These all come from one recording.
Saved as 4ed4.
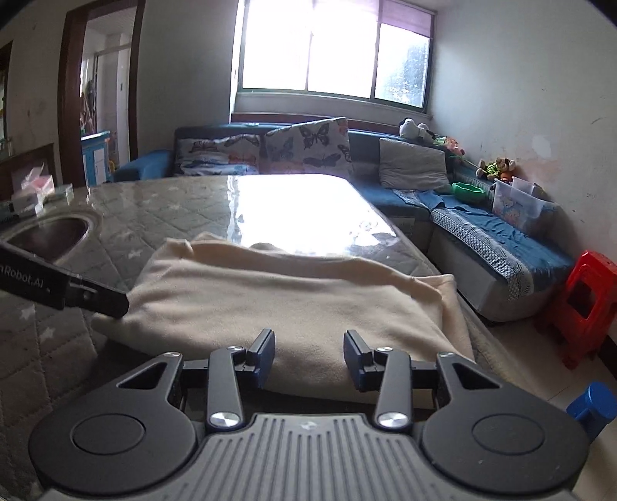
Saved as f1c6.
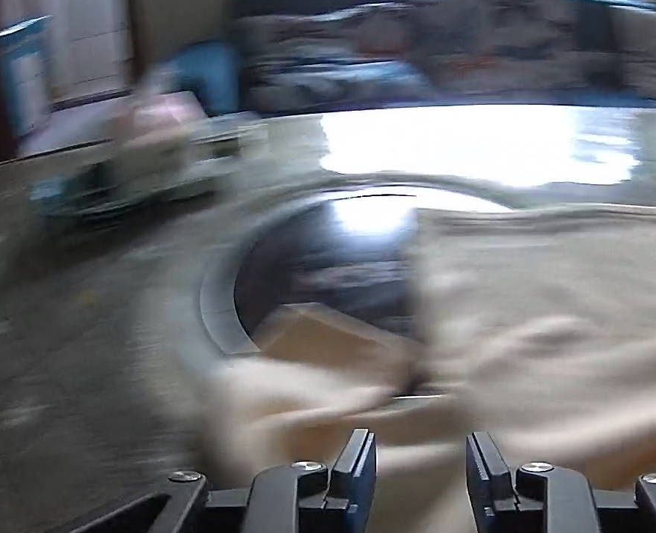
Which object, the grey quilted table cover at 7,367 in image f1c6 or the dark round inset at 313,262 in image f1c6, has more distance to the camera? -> the dark round inset
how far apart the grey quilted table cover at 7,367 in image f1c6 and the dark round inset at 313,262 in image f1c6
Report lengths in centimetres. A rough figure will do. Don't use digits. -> twenty-two centimetres
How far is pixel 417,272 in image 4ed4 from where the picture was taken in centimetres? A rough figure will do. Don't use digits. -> thirty-one centimetres
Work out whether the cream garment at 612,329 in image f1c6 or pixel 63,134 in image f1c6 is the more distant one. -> pixel 63,134 in image f1c6
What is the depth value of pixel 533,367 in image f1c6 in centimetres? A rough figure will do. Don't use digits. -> twenty-seven centimetres
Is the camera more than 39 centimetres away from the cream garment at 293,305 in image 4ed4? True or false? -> false
